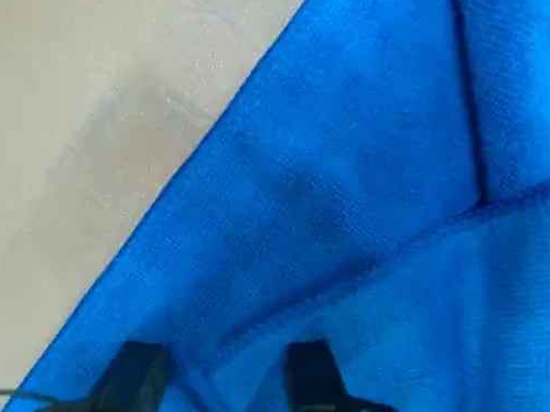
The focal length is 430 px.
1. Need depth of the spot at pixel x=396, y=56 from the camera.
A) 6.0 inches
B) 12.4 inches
A
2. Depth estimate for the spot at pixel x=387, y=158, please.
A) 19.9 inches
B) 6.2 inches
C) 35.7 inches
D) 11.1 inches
B
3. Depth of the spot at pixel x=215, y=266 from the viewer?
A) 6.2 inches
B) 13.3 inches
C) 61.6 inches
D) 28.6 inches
A
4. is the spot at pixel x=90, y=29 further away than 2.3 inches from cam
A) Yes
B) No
A
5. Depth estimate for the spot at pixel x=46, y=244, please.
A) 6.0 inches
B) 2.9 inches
A
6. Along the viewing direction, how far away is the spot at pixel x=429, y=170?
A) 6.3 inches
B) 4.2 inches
A
